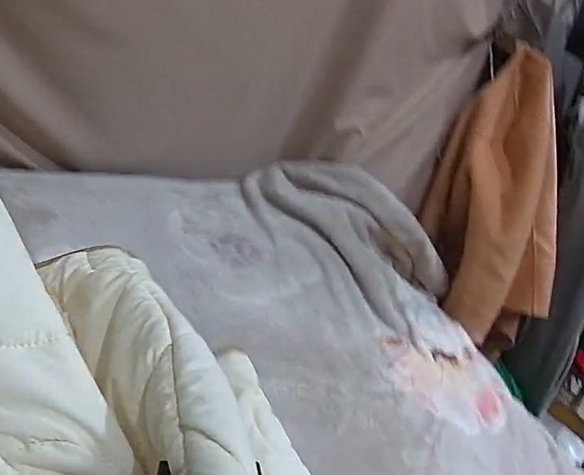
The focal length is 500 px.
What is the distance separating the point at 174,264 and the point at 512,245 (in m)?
0.57

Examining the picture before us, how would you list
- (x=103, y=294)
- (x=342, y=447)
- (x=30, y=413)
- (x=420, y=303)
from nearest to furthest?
1. (x=30, y=413)
2. (x=103, y=294)
3. (x=342, y=447)
4. (x=420, y=303)

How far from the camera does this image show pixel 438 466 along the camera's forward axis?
1.485ft

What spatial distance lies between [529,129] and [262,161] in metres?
0.47

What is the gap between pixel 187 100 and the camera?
0.64 meters

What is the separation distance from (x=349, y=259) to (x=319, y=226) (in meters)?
0.06

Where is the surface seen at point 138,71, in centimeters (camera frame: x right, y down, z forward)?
(-17.5, -20.8, 56.6)

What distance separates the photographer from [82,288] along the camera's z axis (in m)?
0.15

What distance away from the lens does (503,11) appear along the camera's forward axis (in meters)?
0.89

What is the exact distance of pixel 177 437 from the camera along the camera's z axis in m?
0.10

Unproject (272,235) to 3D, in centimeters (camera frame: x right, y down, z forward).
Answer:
(-2.7, -0.3, 68.2)

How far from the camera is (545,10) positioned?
1256 mm

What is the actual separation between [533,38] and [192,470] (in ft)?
3.76

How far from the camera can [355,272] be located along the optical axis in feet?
2.29

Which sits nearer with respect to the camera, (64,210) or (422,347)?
(64,210)

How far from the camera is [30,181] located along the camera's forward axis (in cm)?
53.4

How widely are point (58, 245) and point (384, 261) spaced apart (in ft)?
1.59

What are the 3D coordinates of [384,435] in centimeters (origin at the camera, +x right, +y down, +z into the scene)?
(9.7, 19.2, 46.5)

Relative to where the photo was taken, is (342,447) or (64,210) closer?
(342,447)

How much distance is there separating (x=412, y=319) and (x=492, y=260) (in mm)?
212

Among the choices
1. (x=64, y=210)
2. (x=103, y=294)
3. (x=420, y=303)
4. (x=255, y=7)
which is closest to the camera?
(x=103, y=294)

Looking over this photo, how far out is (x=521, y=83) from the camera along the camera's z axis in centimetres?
82.6

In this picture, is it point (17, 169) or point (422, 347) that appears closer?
point (17, 169)
